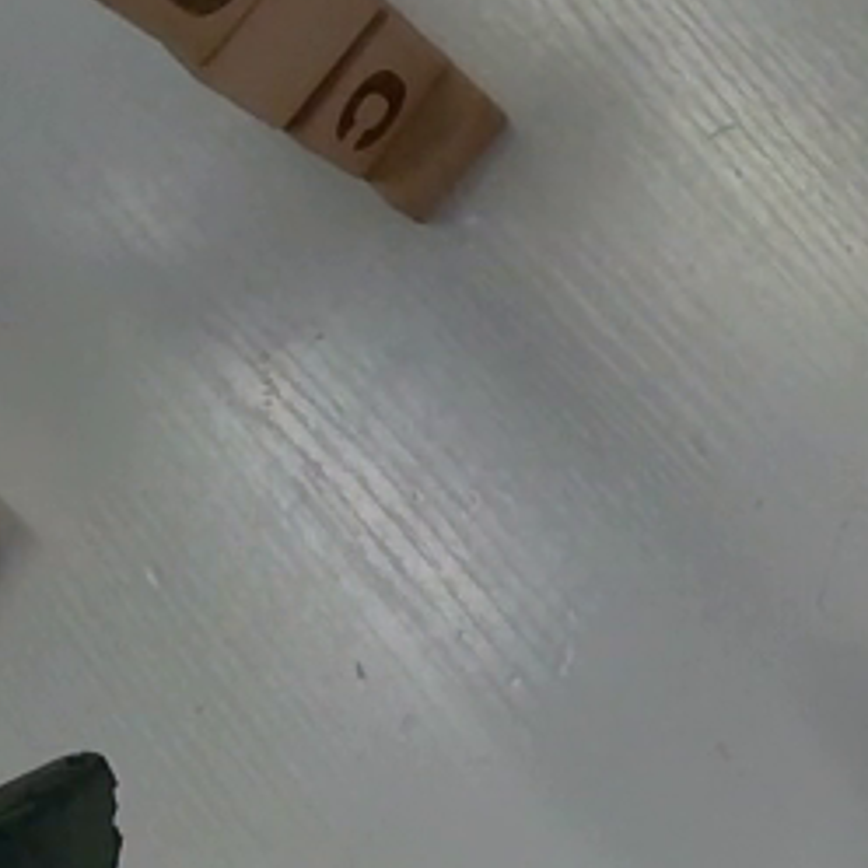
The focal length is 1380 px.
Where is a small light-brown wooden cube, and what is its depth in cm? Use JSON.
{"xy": [460, 124], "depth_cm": 28.2}
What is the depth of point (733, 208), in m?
0.280
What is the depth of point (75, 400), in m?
0.326
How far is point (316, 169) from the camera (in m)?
0.307
